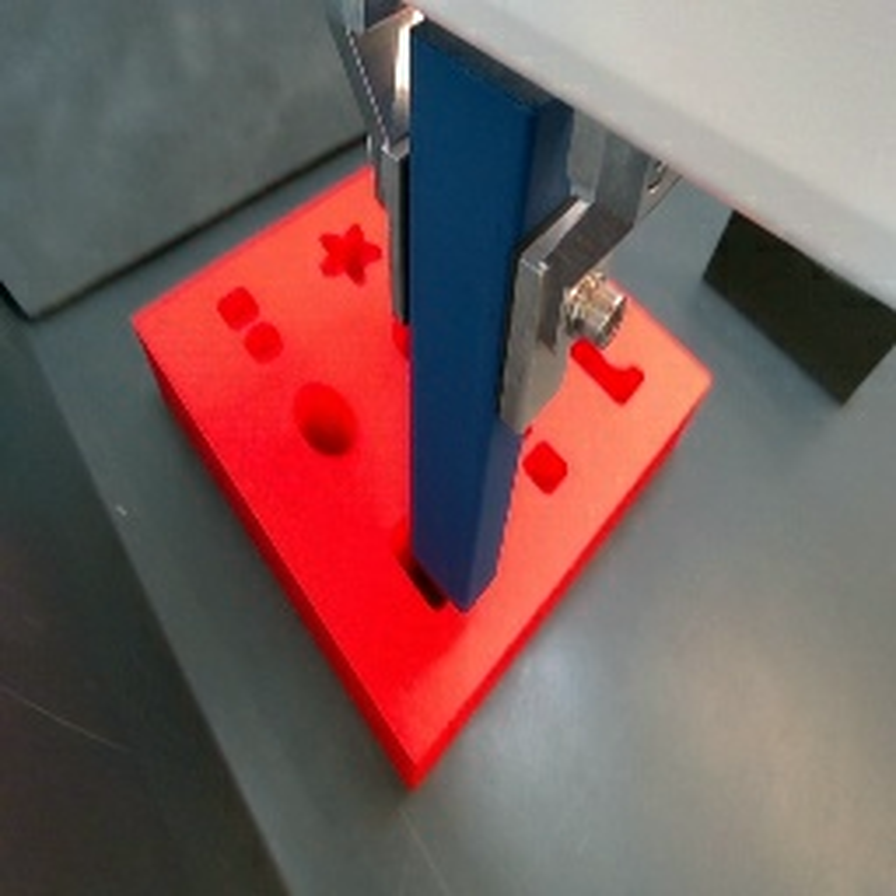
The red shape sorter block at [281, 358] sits 11.3 inches from the camera.
